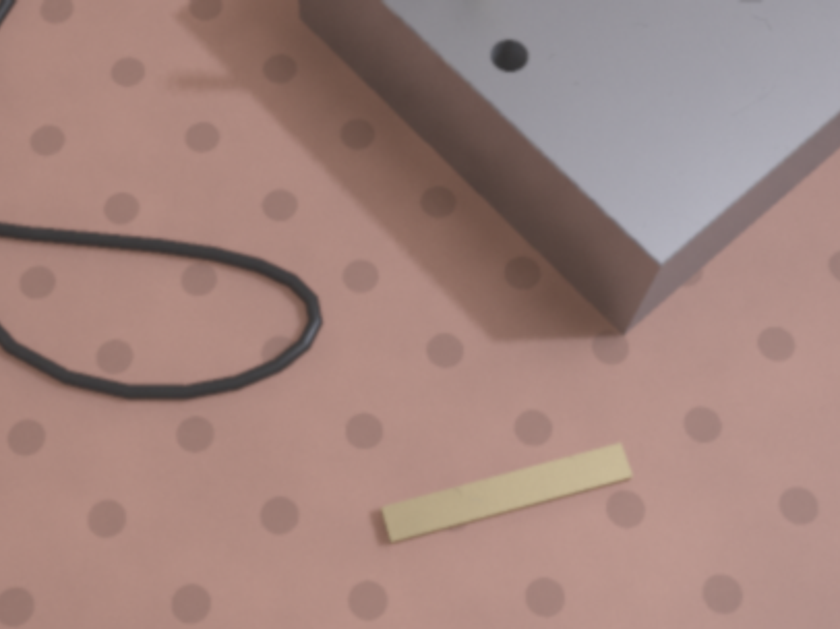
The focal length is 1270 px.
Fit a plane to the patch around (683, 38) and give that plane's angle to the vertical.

90°

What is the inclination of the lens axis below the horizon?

68°

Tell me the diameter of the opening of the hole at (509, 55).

1.0 centimeters

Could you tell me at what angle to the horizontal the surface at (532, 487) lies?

0°

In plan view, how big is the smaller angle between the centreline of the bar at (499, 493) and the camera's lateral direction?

16°

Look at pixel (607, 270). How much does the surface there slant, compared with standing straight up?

0°

